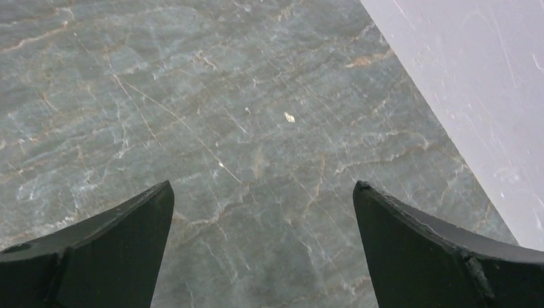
1. Depth estimate for the point at column 445, row 74, please. Measure in centimetres. Spell it out.
Thirty-three centimetres
2. Which is farther out, the point at column 139, row 47 or the point at column 90, row 210?
The point at column 139, row 47
3. Of the point at column 260, row 97 and the point at column 322, row 229, which one is farther from the camera?
The point at column 260, row 97
4. What distance separates the point at column 37, row 191 from the camera? Measure in centimetres. Spell it out.
Eighteen centimetres
